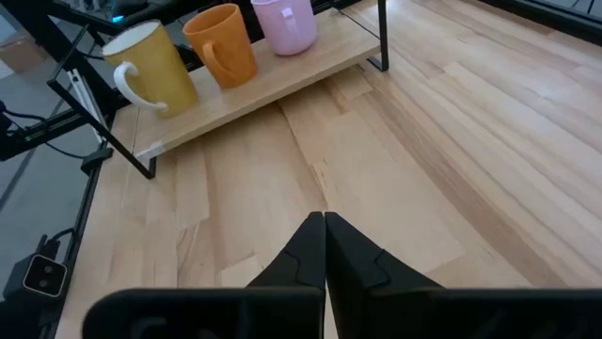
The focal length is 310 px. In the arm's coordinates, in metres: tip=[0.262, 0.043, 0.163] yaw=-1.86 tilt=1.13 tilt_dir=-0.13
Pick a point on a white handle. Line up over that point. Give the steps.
White handle: pixel (126, 67)
Spot straight below the gripper: below the image
Gap right in the image ≈ -0.259 m
Gap up in the image ≈ 0.310 m
Image right, in the arm's axes = (cos(yaw), sin(yaw)) = (cos(-1.86), sin(-1.86)) = (-0.285, -0.958)
Image up, in the arm's axes = (-sin(yaw), cos(yaw)) = (0.958, -0.285)
Move = gap right * image right + gap up * image up = -0.259 * (-0.285, -0.958) + 0.310 * (0.958, -0.285) = (0.371, 0.160) m
Target = tip + move = (0.262, 0.043) + (0.371, 0.160) = (0.633, 0.203) m
Distance to move = sqrt(0.371^2 + 0.160^2) = 0.404 m
Lined up already (within 0.02 m)? 0.404 >= 0.02, so no
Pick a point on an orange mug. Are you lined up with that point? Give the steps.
Orange mug: pixel (213, 31)
Spot straight below the gripper: below the image
Gap right in the image ≈ -0.145 m
Gap up in the image ≈ 0.358 m
Image right, in the arm's axes = (cos(yaw), sin(yaw)) = (cos(-1.86), sin(-1.86)) = (-0.285, -0.958)
Image up, in the arm's axes = (-sin(yaw), cos(yaw)) = (0.958, -0.285)
Move = gap right * image right + gap up * image up = -0.145 * (-0.285, -0.958) + 0.358 * (0.958, -0.285) = (0.384, 0.037) m
Target = tip + move = (0.262, 0.043) + (0.384, 0.037) = (0.646, 0.080) m
Distance to move = sqrt(0.384^2 + 0.037^2) = 0.386 m
Lined up (within 0.02 m)? 0.386 >= 0.02, so no
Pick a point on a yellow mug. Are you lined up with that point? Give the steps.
Yellow mug: pixel (153, 83)
Spot straight below the gripper: below the image
Gap right in the image ≈ -0.250 m
Gap up in the image ≈ 0.325 m
Image right, in the arm's axes = (cos(yaw), sin(yaw)) = (cos(-1.86), sin(-1.86)) = (-0.285, -0.958)
Image up, in the arm's axes = (-sin(yaw), cos(yaw)) = (0.958, -0.285)
Move = gap right * image right + gap up * image up = -0.250 * (-0.285, -0.958) + 0.325 * (0.958, -0.285) = (0.383, 0.147) m
Target = tip + move = (0.262, 0.043) + (0.383, 0.147) = (0.645, 0.190) m
Distance to move = sqrt(0.383^2 + 0.147^2) = 0.410 m
Lined up (within 0.02 m)? 0.410 >= 0.02, so no
